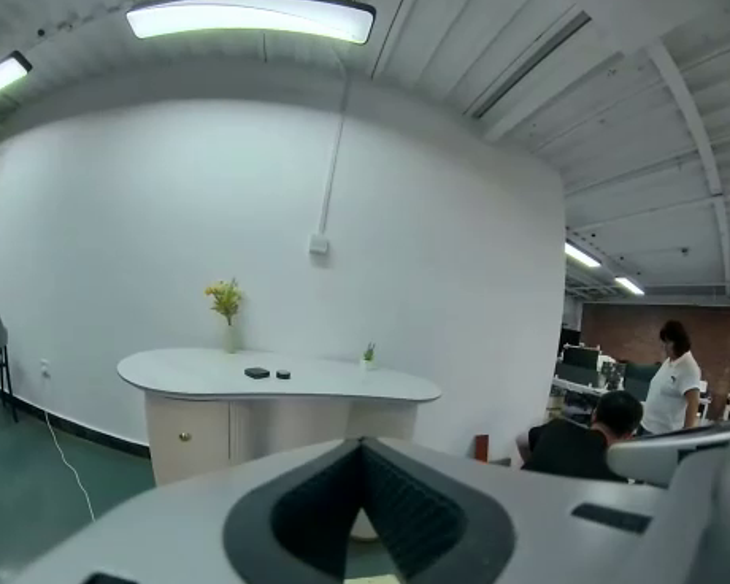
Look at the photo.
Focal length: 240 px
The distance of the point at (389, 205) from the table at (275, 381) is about 106 cm.
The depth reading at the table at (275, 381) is 69 cm.
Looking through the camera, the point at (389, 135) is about 135 cm away.
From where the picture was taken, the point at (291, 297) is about 113 cm away.
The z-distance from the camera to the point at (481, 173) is 150 cm.
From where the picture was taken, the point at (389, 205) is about 130 cm away.
